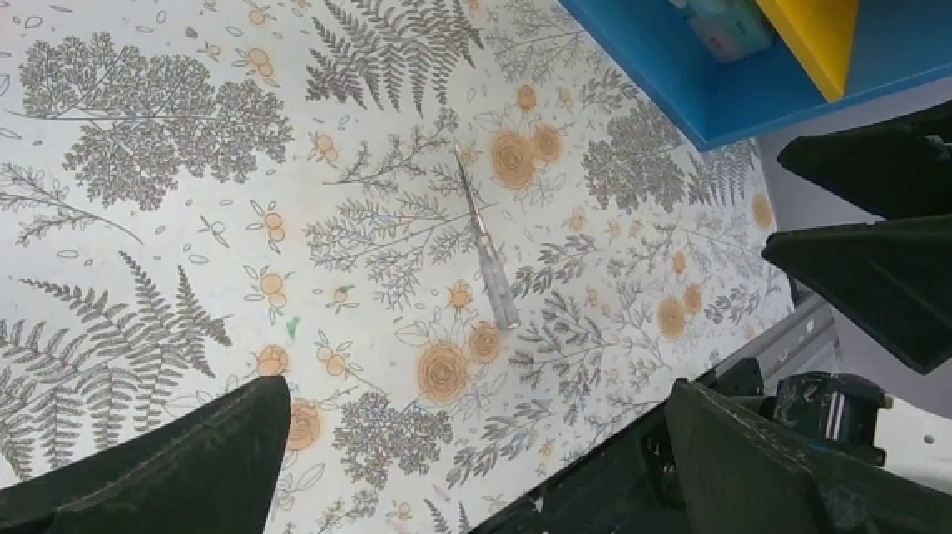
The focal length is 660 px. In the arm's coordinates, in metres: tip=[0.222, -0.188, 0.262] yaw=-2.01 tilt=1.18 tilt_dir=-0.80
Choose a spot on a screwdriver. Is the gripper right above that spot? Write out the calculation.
Screwdriver: at (506, 318)
Where the gripper would land: (177, 408)
Gap right in the image ≈ 0.215 m
Gap up in the image ≈ 0.068 m
Image right, in the arm's axes = (cos(yaw), sin(yaw)) = (cos(-2.01), sin(-2.01)) = (-0.425, -0.905)
Image up, in the arm's axes = (-sin(yaw), cos(yaw)) = (0.905, -0.425)
Move = gap right × image right + gap up × image up = 0.215 × (-0.425, -0.905) + 0.068 × (0.905, -0.425) = (-0.030, -0.223) m
Goal = tip + move = (0.222, -0.188) + (-0.030, -0.223) = (0.192, -0.411) m
Distance to move = √((-0.030)² + (-0.223)²) = 0.225 m
Lined up (within 0.02 m)? 0.225 ≥ 0.02, so no
